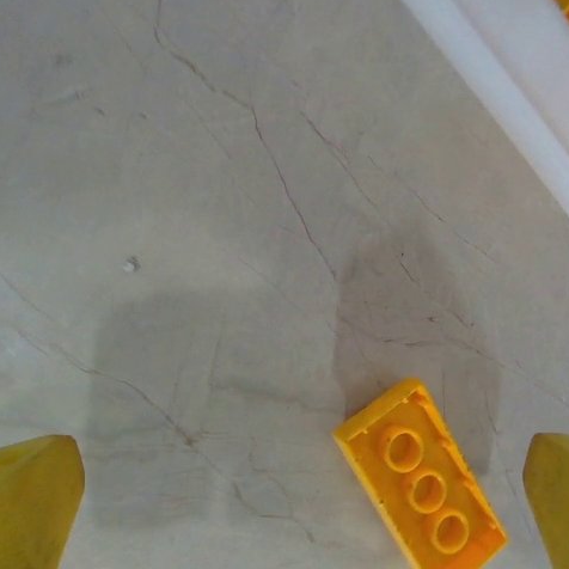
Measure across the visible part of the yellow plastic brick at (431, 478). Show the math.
Physical size ~ 3.2 cm
Edge pixels: (379, 511), (463, 460)
Size in pixels = sqrt((463 - 379)**2 + (511 - 460)**2) = 98 px
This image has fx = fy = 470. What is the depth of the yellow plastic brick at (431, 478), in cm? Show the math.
Distance from the camera = focal length * physical size / size in pixels = 470 * 3.2 / 98 = 15.3 cm
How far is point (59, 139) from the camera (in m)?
0.130
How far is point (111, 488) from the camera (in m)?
0.131
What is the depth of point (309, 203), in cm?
15.1
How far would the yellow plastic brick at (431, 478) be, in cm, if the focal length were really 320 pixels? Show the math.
Distance from the camera = focal length * physical size / size in pixels = 320 * 3.2 / 98 = 10.4 cm
